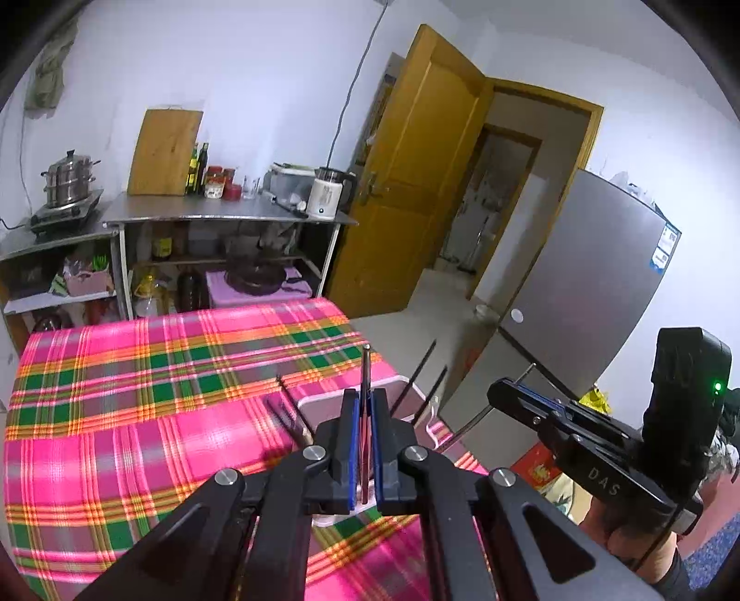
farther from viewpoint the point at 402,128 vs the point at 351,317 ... The point at 351,317.
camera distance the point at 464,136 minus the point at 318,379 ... 1.02 m.
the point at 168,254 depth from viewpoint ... 1.15 m.
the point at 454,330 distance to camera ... 2.39 m.
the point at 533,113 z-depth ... 1.98 m.
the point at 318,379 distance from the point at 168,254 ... 1.22 m.
